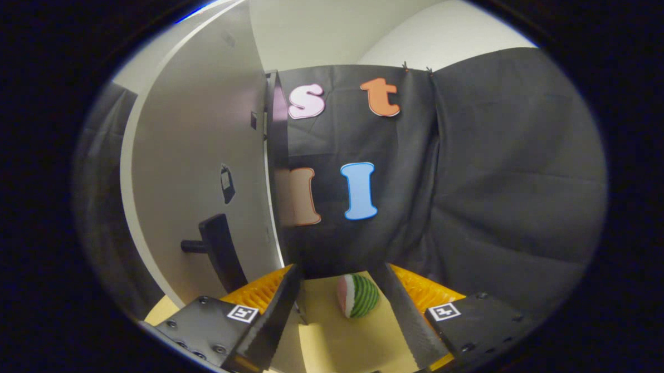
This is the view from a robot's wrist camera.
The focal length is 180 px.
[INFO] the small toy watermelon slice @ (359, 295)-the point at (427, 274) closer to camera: The small toy watermelon slice @ (359, 295).
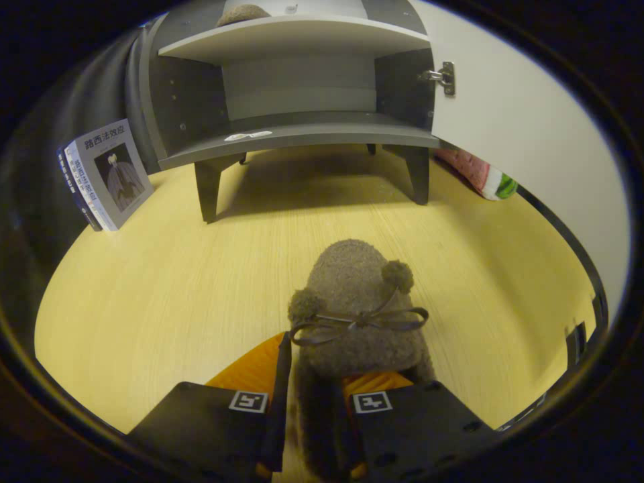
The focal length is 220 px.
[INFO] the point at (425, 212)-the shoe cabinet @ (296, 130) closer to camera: The shoe cabinet @ (296, 130).
